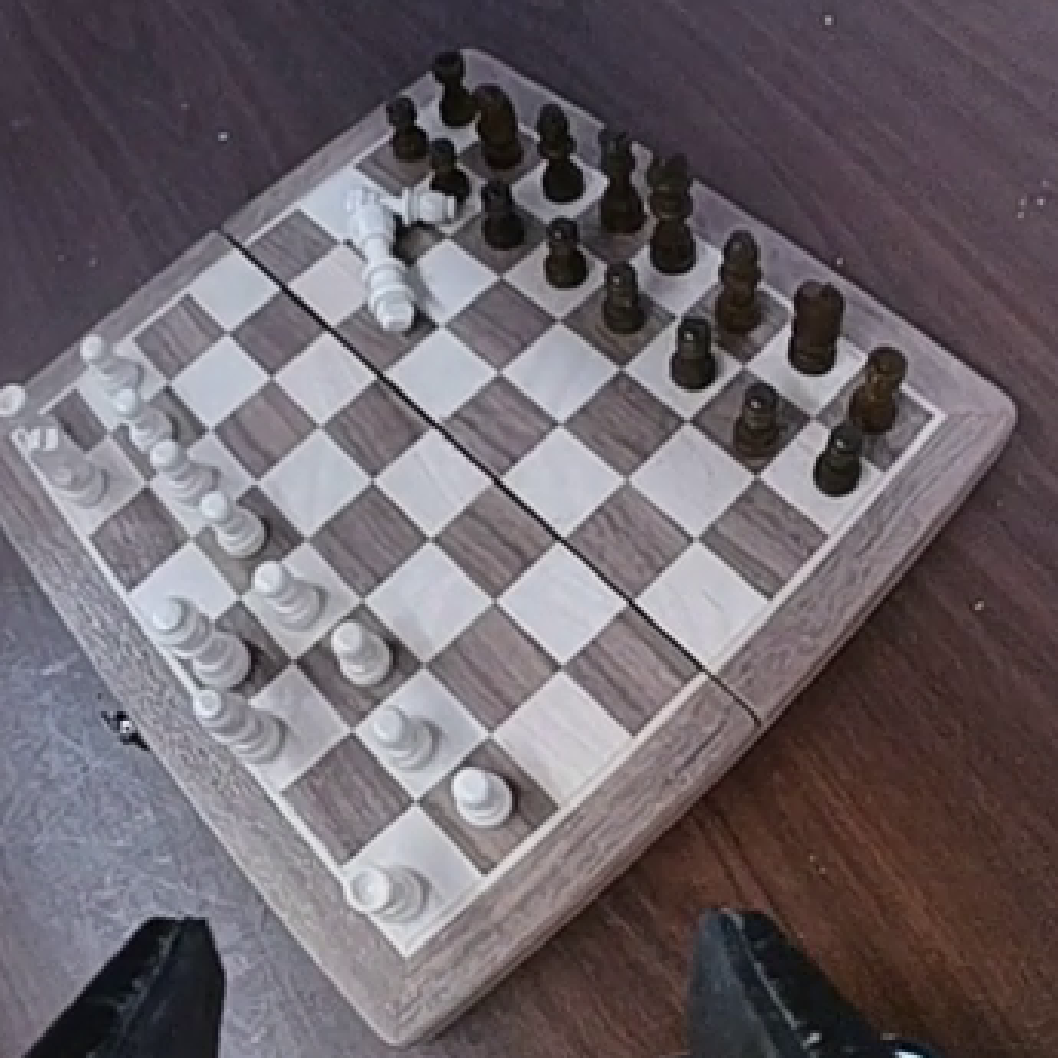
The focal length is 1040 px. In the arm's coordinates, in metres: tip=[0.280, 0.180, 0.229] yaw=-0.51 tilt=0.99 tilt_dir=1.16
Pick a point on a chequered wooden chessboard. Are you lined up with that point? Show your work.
Chequered wooden chessboard: pixel (602, 599)
Spot straight below the gripper: (578, 995)
Offset right in the picture ≈ 0.015 m
Offset up in the picture ≈ 0.118 m
Picture right, in the arm's axes = (cos(yaw), sin(yaw)) = (cos(-0.51), sin(-0.51)) = (0.873, -0.488)
Picture up, in the arm's axes = (-sin(yaw), cos(yaw)) = (0.488, 0.873)
Move = offset right × picture right + offset up × picture up = 0.015 × (0.873, -0.488) + 0.118 × (0.488, 0.873) = (0.071, 0.096) m
Goal = tip + move = (0.280, 0.180) + (0.071, 0.096) = (0.351, 0.276) m
Distance to move = √(0.071² + 0.096²) = 0.119 m
Lined up (within 0.02 m)? 0.119 ≥ 0.02, so no
